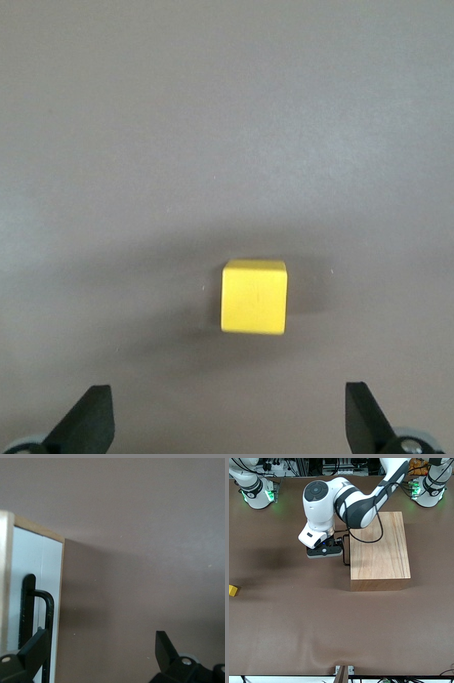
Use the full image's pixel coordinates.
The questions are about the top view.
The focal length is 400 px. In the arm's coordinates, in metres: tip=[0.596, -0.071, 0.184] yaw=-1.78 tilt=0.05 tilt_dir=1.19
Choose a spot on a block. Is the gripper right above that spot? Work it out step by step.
Block: pixel (255, 298)
Spot straight below the gripper: (250, 303)
Error right in the image ≈ 0.004 m
Error up in the image ≈ 0.004 m
Image right, in the arm's axes = (cos(yaw), sin(yaw)) = (cos(-1.78), sin(-1.78)) = (-0.208, -0.978)
Image up, in the arm's axes = (-sin(yaw), cos(yaw)) = (0.978, -0.208)
Move = error right × image right + error up × image up = 0.004 × (-0.208, -0.978) + 0.004 × (0.978, -0.208) = (0.003, -0.005) m
Goal = tip + move = (0.596, -0.071) + (0.003, -0.005) = (0.599, -0.076) m
Distance to move = √(0.003² + (-0.005)²) = 0.006 m
Lined up (within 0.02 m)? 0.006 < 0.02, so yes
